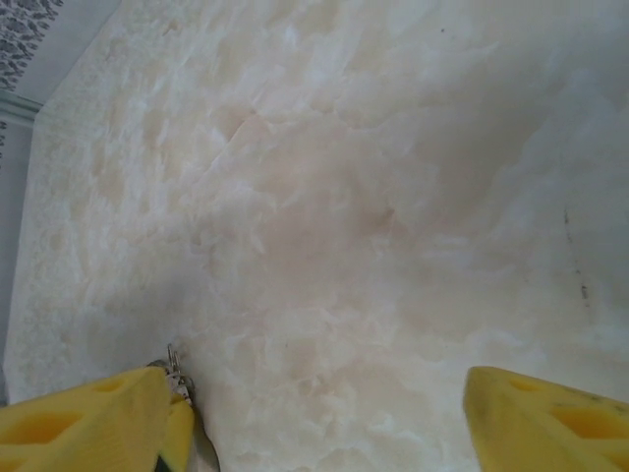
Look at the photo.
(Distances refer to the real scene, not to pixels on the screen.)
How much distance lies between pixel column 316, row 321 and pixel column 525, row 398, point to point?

around 12.8 centimetres

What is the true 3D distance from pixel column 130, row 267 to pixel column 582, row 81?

around 34.6 centimetres

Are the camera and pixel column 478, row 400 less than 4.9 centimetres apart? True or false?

false

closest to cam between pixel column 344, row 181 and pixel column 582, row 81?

pixel column 582, row 81

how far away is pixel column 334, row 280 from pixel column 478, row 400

around 10.7 centimetres

